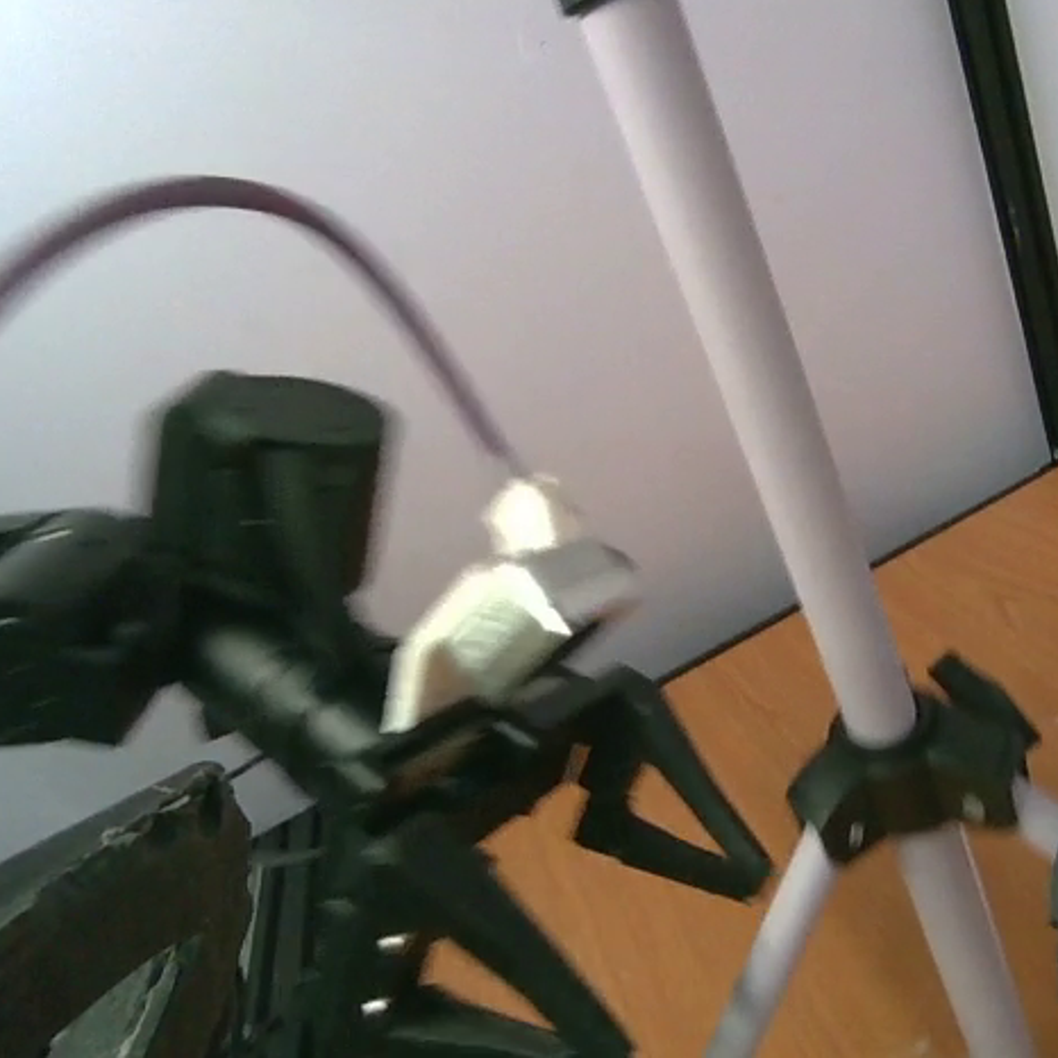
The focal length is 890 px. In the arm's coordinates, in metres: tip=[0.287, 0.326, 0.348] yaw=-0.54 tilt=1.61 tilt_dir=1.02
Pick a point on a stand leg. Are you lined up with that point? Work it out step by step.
Stand leg: pixel (639, 42)
Where the gripper would land, going straight down: below the picture
Gap right in the picture ≈ 0.024 m
Gap up in the picture ≈ 0.116 m
Picture right, in the arm's axes = (cos(yaw), sin(yaw)) = (cos(-0.54), sin(-0.54)) = (0.858, -0.514)
Picture up, in the arm's axes = (-sin(yaw), cos(yaw)) = (0.514, 0.858)
Move = gap right × picture right + gap up × picture up = 0.024 × (0.858, -0.514) + 0.116 × (0.514, 0.858) = (0.080, 0.087) m
New position = tip + move = (0.287, 0.326) + (0.080, 0.087) = (0.367, 0.413) m
Length of the move = √(0.080² + 0.087²) = 0.118 m
Lined up (within 0.02 m)? 0.118 ≥ 0.02, so no
